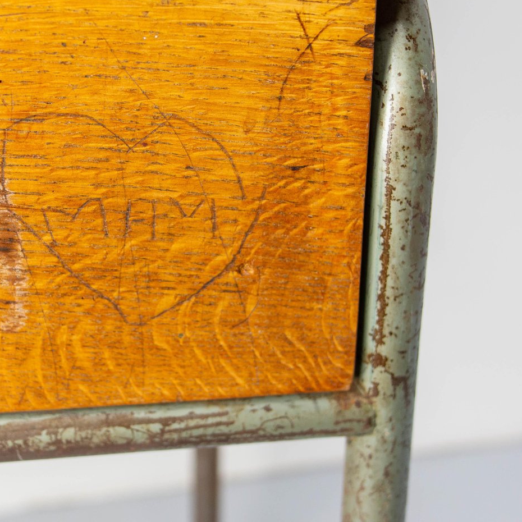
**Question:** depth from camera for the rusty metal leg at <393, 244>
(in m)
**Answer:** 0.423 metres

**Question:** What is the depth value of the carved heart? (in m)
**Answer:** 0.413 metres

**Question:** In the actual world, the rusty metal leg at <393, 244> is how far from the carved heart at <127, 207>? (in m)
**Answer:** 0.089 metres

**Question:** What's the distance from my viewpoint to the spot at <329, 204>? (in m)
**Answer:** 0.417 metres

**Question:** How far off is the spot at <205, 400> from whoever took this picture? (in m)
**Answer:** 0.440 metres

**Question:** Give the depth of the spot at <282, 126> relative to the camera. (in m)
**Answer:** 0.406 metres

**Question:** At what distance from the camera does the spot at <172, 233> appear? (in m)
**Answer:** 0.417 metres

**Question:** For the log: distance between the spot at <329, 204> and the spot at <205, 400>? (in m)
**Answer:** 0.083 metres

